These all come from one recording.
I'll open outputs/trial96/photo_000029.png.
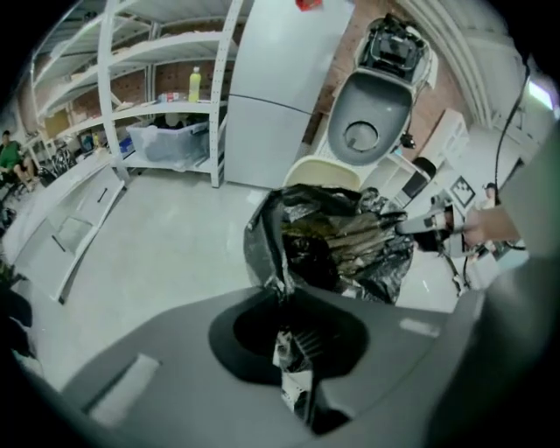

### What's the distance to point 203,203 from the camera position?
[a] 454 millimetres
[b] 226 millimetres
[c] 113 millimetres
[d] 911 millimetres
[d] 911 millimetres

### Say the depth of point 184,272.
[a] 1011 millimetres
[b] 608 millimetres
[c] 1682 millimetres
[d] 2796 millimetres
[b] 608 millimetres

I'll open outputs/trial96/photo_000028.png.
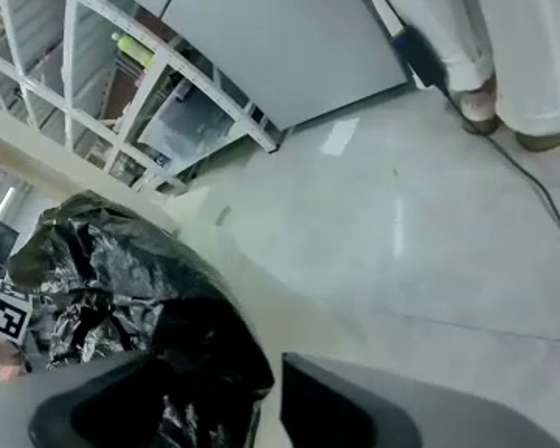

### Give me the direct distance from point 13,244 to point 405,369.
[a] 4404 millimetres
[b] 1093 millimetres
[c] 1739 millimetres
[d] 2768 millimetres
[d] 2768 millimetres

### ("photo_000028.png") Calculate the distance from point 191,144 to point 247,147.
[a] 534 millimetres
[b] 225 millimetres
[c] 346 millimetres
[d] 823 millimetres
[c] 346 millimetres

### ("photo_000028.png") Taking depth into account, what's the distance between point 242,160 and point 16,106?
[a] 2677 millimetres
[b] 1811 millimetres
[a] 2677 millimetres

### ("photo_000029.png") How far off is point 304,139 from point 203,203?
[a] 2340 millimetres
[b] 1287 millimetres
[b] 1287 millimetres

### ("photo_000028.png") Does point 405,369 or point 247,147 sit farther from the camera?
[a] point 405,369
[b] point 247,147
[b] point 247,147

